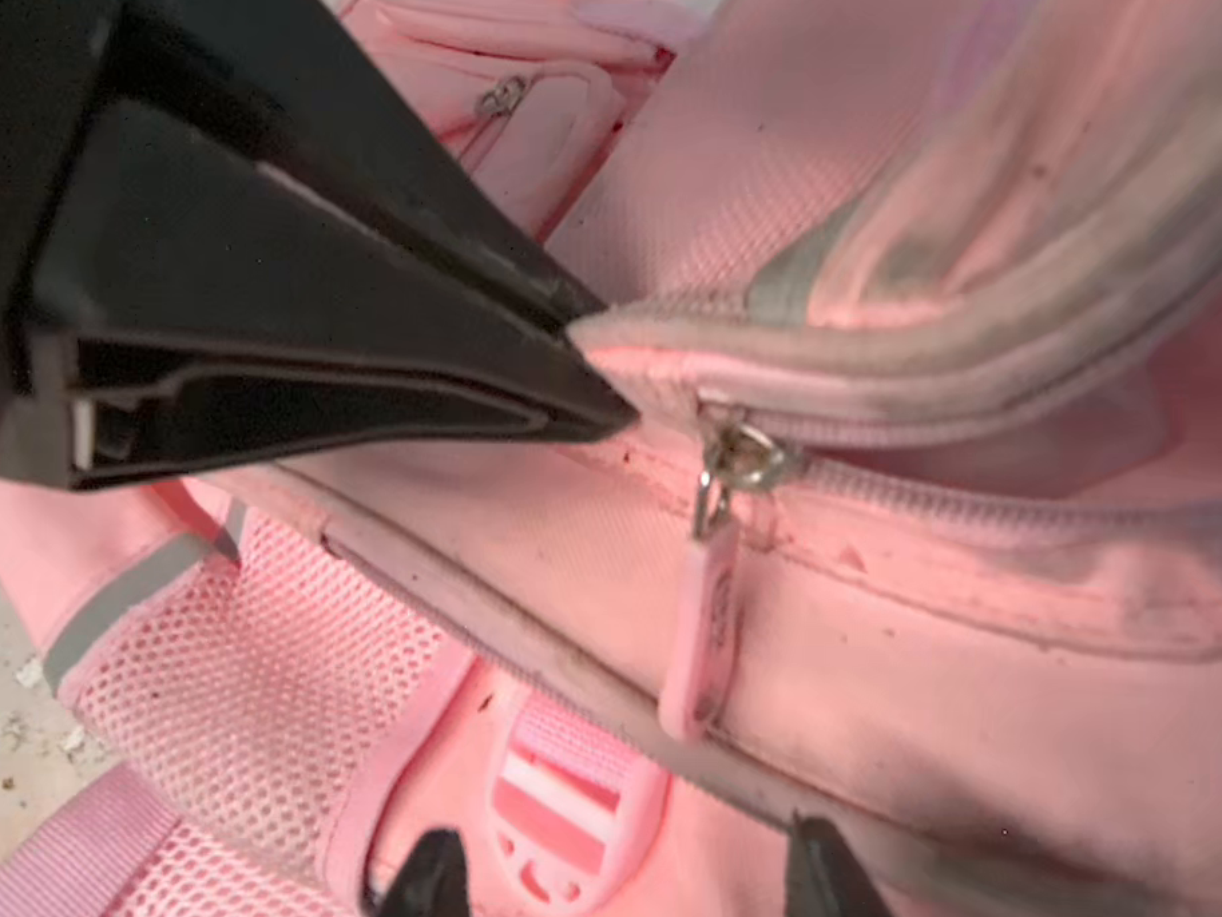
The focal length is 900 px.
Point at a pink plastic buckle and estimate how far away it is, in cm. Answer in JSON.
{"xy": [564, 797], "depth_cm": 13.6}
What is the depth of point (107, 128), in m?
0.080
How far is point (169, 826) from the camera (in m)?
0.220
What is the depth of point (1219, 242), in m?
0.083
